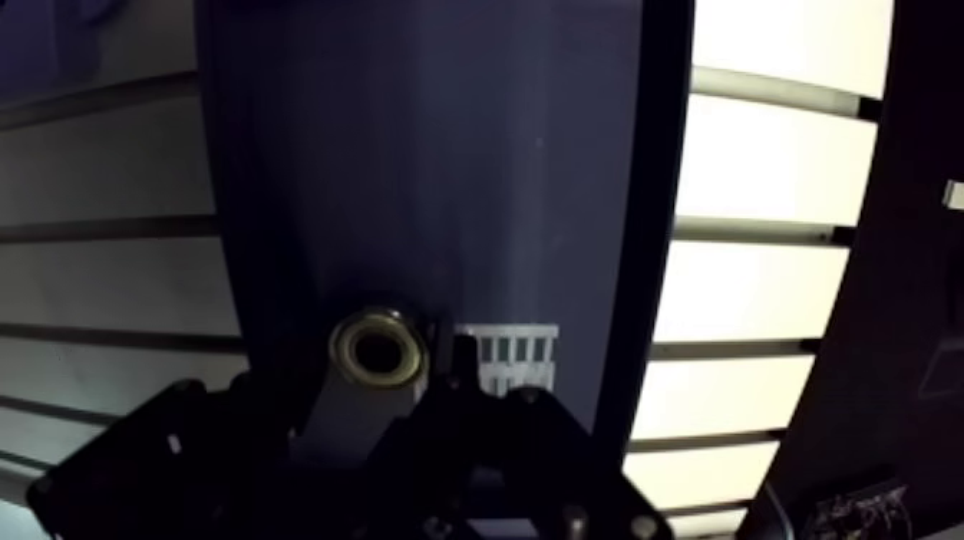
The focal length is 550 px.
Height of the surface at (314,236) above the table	0.0 inches
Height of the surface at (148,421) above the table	3.0 inches
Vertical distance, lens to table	6.2 inches
